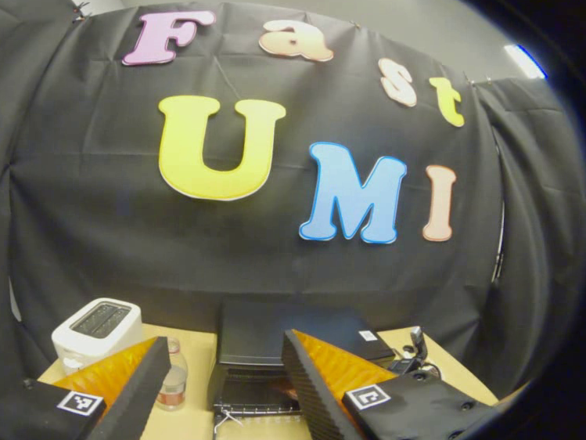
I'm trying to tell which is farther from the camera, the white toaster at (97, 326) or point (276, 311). Point (276, 311).
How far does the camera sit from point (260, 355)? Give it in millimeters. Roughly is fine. 353 millimetres.
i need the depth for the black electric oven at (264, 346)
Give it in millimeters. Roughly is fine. 383 millimetres.
